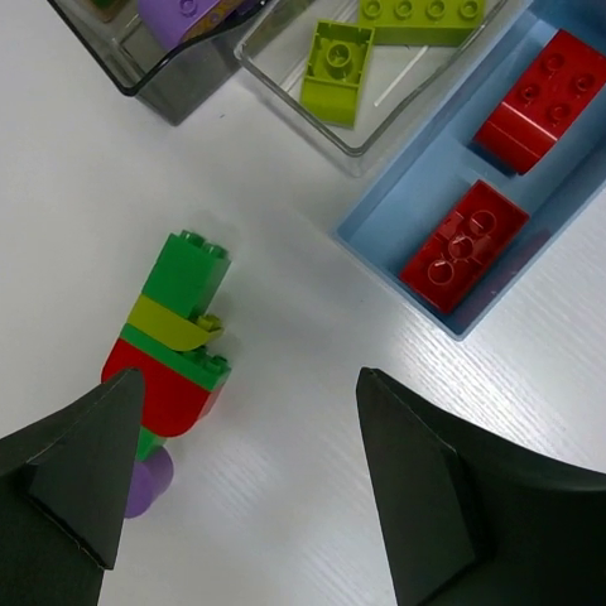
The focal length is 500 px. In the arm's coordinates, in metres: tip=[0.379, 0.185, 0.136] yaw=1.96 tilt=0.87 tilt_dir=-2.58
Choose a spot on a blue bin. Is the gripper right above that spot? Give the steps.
Blue bin: pixel (388, 246)
Where the gripper would land: (301, 344)
Error right in the picture ≈ 0.050 m
Error up in the picture ≈ 0.056 m
Picture right, in the arm's axes = (cos(yaw), sin(yaw)) = (cos(1.96), sin(1.96)) = (-0.379, 0.925)
Picture up, in the arm's axes = (-sin(yaw), cos(yaw)) = (-0.925, -0.379)
Move = error right × picture right + error up × picture up = 0.050 × (-0.379, 0.925) + 0.056 × (-0.925, -0.379) = (-0.071, 0.025) m
Target = tip + move = (0.379, 0.185) + (-0.071, 0.025) = (0.308, 0.210) m
Length of the move = √((-0.071)² + 0.025²) = 0.075 m
Lined up (within 0.02 m)? 0.075 ≥ 0.02, so no
